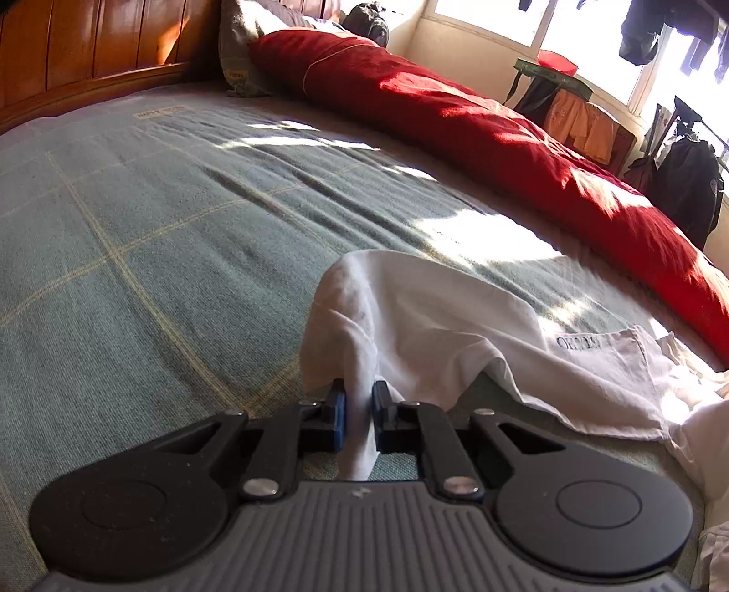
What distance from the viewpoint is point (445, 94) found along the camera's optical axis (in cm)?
60.5

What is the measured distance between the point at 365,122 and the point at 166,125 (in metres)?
0.40

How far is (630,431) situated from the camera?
21.5cm

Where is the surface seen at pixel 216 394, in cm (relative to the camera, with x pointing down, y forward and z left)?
(4.5, 16.3, 7.6)

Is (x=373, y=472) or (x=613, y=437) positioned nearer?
(x=373, y=472)

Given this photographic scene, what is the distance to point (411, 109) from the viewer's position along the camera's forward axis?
0.58 metres

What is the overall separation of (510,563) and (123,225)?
0.31 meters

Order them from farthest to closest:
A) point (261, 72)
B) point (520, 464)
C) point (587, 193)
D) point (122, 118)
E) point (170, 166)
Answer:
point (261, 72) → point (587, 193) → point (122, 118) → point (170, 166) → point (520, 464)

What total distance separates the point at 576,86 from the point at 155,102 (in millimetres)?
1692

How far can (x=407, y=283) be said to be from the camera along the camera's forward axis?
19.5 centimetres

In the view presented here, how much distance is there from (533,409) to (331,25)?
1440mm

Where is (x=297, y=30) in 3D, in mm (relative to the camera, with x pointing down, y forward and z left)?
(-768, 694, 175)

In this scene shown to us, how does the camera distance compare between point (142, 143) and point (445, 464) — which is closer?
point (445, 464)

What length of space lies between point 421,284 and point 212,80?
38.19 inches

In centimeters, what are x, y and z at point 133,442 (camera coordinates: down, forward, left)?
(6.5, 12.8, 11.0)

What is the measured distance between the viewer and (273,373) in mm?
184

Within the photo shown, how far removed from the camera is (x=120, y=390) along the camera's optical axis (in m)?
0.14

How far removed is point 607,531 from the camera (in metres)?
0.04

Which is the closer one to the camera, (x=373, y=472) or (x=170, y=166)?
(x=373, y=472)

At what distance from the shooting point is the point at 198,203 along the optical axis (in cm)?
27.7

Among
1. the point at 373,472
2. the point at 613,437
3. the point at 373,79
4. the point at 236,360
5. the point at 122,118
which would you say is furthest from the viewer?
the point at 373,79

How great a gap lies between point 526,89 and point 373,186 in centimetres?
164.3

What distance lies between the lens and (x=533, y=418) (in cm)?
19.7
